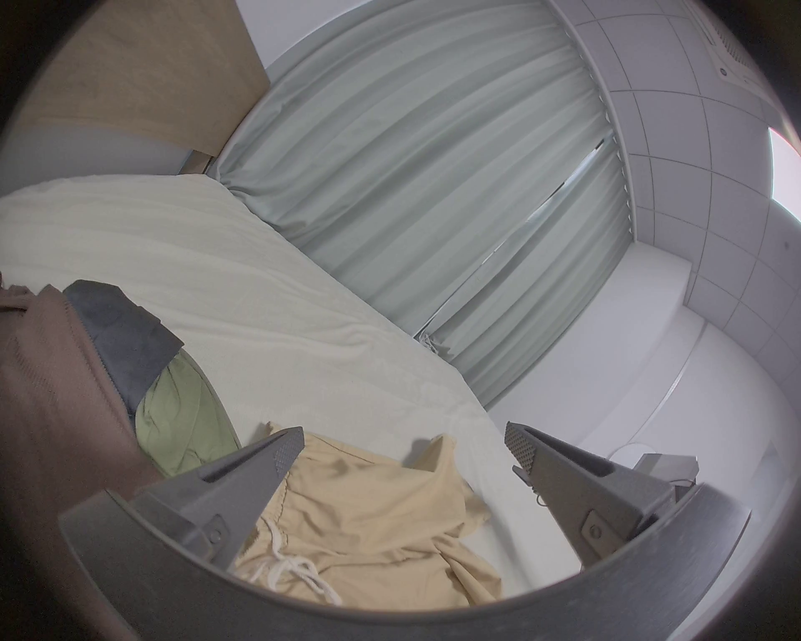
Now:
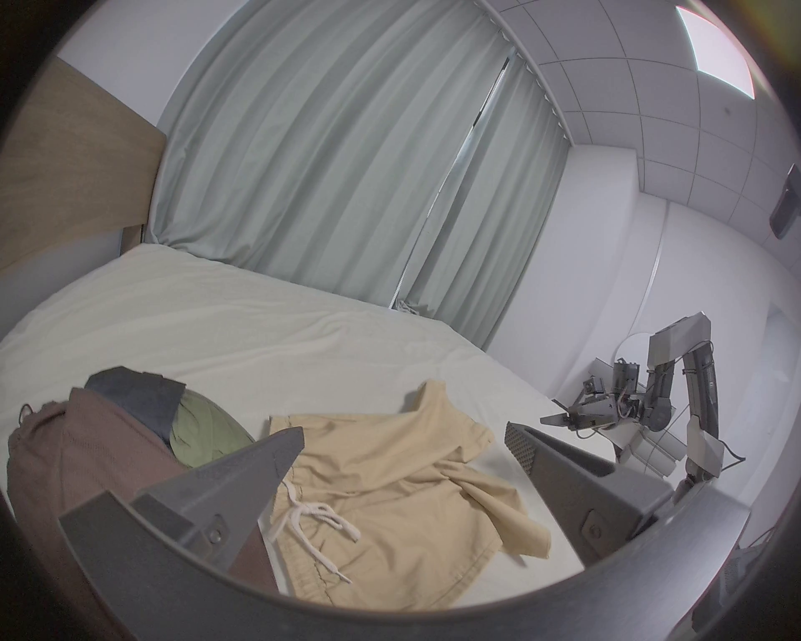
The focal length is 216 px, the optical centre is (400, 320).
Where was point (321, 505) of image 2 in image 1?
[305, 561]
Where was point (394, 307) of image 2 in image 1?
[417, 338]
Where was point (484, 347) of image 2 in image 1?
[487, 409]
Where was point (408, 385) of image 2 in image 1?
[417, 431]
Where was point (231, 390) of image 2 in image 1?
[233, 370]
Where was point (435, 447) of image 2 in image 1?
[439, 518]
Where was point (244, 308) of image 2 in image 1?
[279, 282]
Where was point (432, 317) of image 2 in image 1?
[449, 362]
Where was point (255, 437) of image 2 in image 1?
[244, 443]
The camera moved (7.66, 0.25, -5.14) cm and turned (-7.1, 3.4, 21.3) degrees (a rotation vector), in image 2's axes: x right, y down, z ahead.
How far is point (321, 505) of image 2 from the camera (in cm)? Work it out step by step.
In image 1: (305, 561)
Lens distortion: too large to triangulate
Estimated depth ≈ 18.5 cm
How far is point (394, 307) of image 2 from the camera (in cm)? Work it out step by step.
In image 1: (417, 338)
Lens distortion: small
Without the rotation = (417, 338) rotated by (7.1, -3.4, -21.3) degrees = (405, 307)
Shift in x = 405 - 394 = 11 px
Pixels from centre = 405 - 400 = 5 px
Depth = (focal length * move right - pixels from centre * move ahead) / shift = (216 * 7.66 - 5 * (-5.14)) / 11 = (1654.56 - (-25.7)) / 11 = 1680.26 / 11 = 152.8 cm
